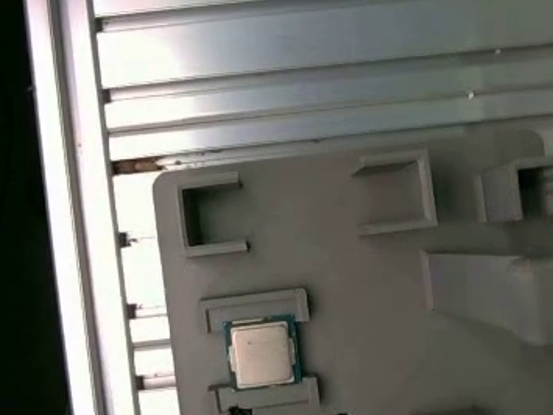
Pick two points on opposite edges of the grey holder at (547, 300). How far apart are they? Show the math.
Real size ≈ 2.8 cm
Edges: (515, 336), (516, 258)
Apparent size = √((516 − 515)² + (336 − 258)²) = 78 px
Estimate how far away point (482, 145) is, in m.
0.343
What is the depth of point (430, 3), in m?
0.345
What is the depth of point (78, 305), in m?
0.340
